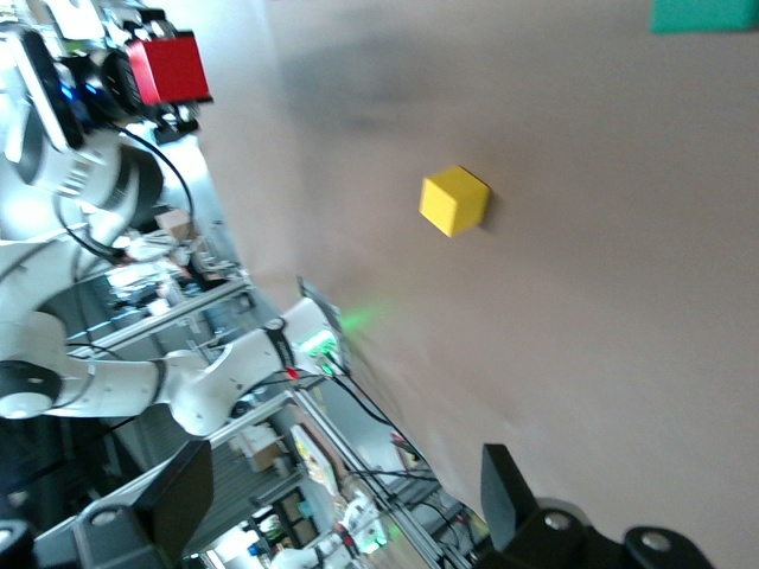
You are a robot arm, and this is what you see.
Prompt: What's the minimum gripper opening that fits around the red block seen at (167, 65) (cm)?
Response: Probably around 6.0 centimetres.

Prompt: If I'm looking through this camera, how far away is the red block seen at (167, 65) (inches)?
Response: 15.7 inches.

